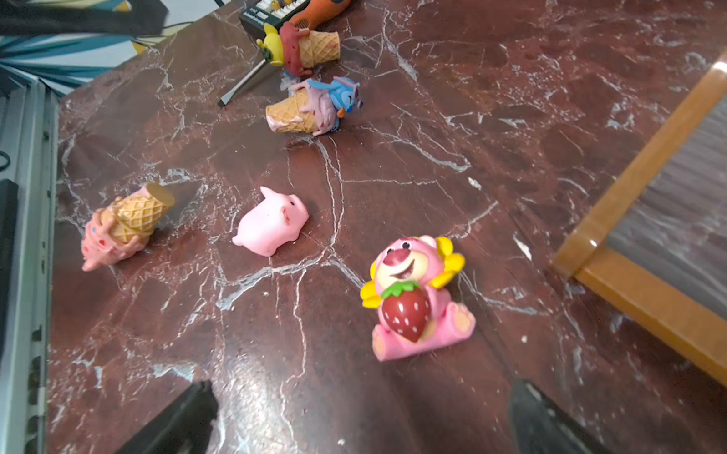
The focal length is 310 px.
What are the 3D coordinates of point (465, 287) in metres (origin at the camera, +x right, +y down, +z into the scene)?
(0.057, 0.032, 0.175)

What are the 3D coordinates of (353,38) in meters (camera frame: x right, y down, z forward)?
(-0.010, -0.180, 0.310)

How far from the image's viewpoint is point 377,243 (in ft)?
0.653

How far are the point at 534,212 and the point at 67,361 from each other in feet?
1.046

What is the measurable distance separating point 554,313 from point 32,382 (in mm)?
338

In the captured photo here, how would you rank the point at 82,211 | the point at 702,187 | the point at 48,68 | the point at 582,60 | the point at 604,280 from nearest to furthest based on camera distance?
the point at 604,280, the point at 702,187, the point at 582,60, the point at 82,211, the point at 48,68

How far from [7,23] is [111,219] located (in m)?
0.110

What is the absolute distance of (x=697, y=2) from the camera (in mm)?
236

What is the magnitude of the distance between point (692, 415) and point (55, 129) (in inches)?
22.67

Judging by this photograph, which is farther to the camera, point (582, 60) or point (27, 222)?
point (27, 222)

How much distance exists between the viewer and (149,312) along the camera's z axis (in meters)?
0.210

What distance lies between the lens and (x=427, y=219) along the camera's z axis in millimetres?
199

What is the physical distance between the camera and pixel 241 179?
0.826 feet

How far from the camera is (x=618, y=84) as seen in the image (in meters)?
0.216

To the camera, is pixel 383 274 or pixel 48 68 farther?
pixel 48 68

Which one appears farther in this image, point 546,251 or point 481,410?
point 546,251

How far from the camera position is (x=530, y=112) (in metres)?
0.222

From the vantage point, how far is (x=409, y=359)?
16.4cm

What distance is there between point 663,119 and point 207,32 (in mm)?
467

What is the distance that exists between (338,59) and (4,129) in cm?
43.7

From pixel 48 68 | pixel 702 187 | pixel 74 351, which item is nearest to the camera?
pixel 702 187

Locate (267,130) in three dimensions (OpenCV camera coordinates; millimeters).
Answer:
(-86, -81, 273)

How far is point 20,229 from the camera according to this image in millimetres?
277
